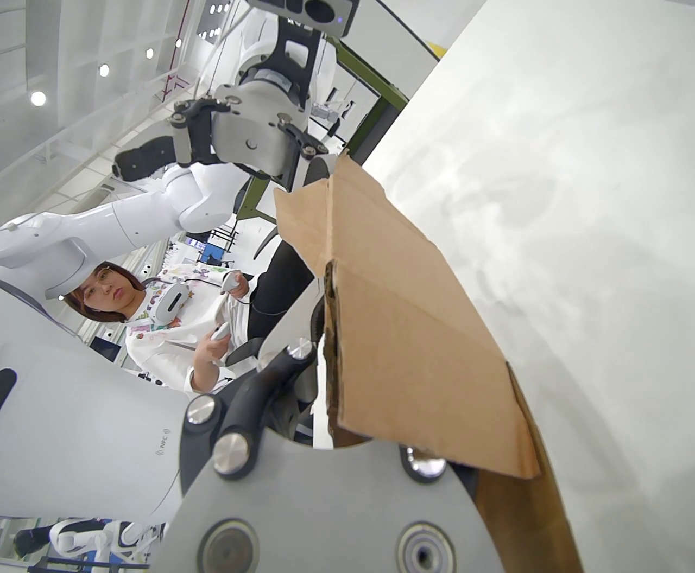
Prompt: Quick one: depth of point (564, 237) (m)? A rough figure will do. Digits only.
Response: 0.20

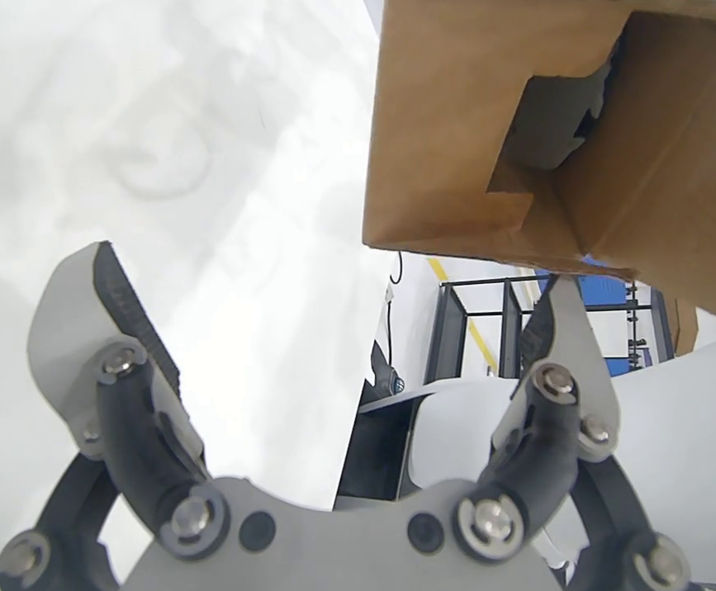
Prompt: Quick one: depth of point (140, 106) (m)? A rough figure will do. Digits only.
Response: 0.24

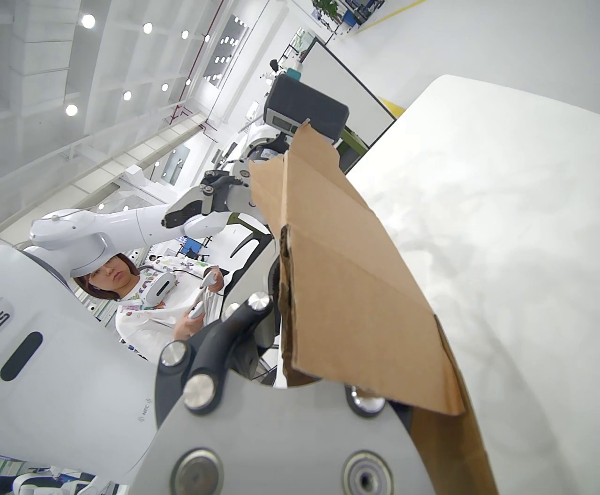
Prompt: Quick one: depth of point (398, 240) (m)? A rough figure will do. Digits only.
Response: 0.36

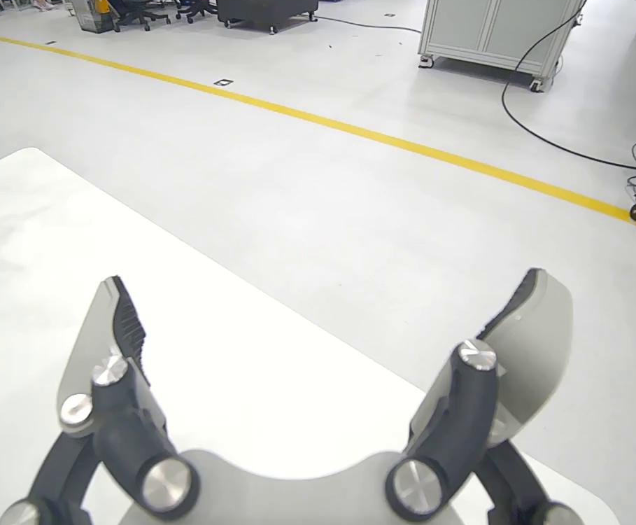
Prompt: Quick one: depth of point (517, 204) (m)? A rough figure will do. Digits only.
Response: 1.46

